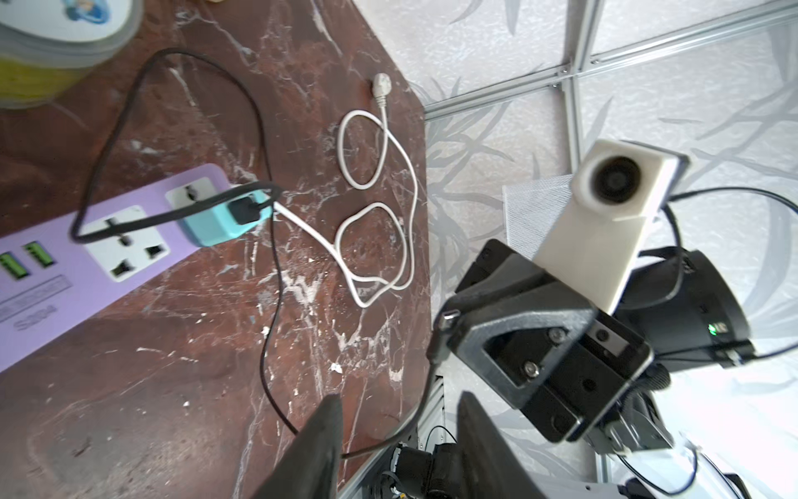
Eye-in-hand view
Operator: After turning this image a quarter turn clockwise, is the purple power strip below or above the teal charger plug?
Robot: Above
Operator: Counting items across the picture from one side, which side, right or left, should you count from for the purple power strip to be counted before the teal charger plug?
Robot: Left
